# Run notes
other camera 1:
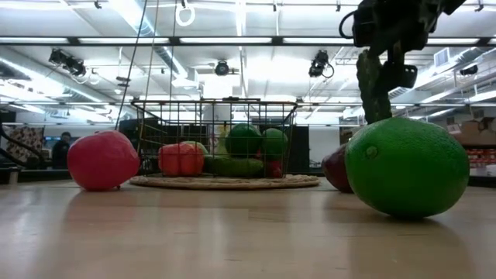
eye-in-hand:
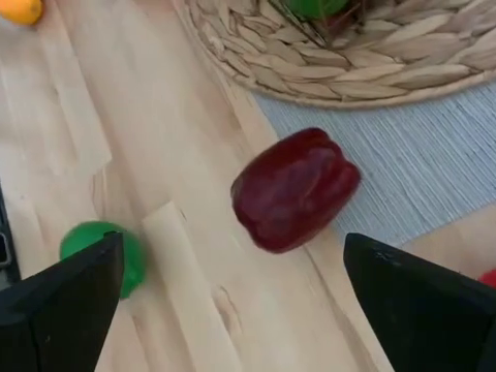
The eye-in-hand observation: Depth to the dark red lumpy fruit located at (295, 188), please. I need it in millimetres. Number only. 205
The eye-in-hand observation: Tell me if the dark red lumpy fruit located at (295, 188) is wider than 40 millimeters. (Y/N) Y
